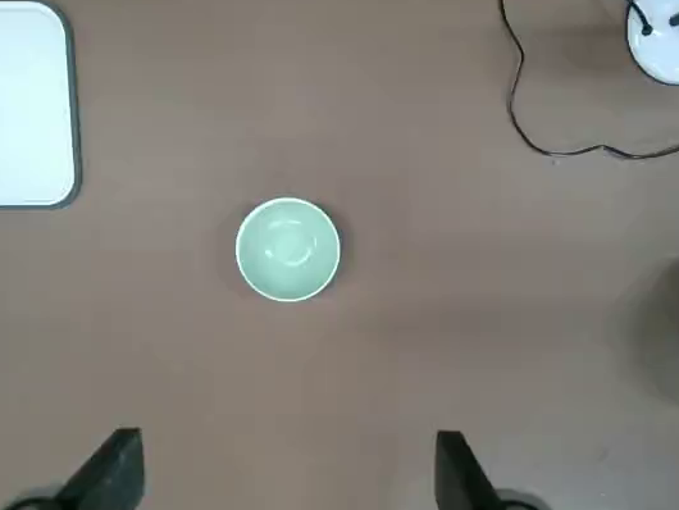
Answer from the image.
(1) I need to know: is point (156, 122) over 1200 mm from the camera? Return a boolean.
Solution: false
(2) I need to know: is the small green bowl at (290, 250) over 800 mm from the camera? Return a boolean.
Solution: false
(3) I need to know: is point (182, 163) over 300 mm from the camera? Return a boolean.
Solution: true
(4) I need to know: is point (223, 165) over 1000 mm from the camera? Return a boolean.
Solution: false
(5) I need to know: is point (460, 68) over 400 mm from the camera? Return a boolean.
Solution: true
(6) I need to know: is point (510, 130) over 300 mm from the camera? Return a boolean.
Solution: true
